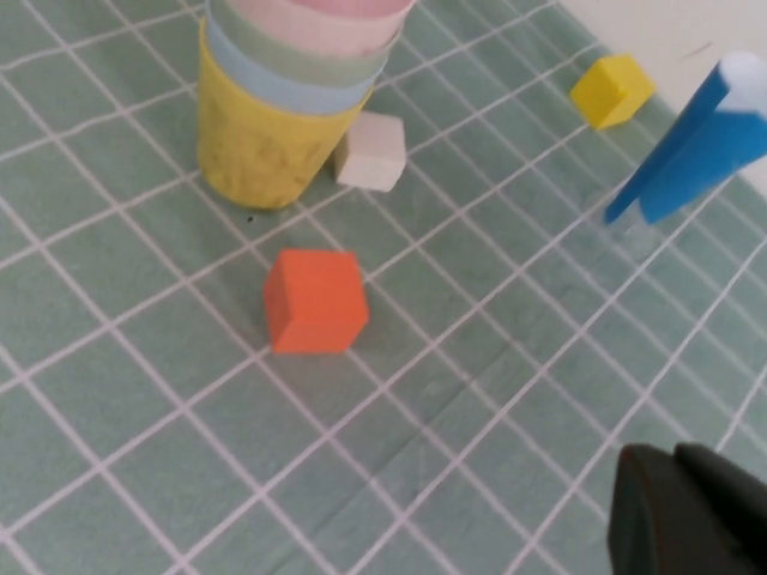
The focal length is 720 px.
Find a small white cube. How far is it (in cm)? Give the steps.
Position in the image: (373, 151)
Opposite edges: (363, 188), (377, 114)
Size in pixels = √((377 − 363)² + (188 − 114)²) = 75 px
Real size ≈ 4.1 cm
Depth = focal length × real size / size in pixels = 720 × 4.1 / 75 = 39.4 cm
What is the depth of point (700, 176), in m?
0.411
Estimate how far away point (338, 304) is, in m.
0.315
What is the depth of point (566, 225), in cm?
45.6
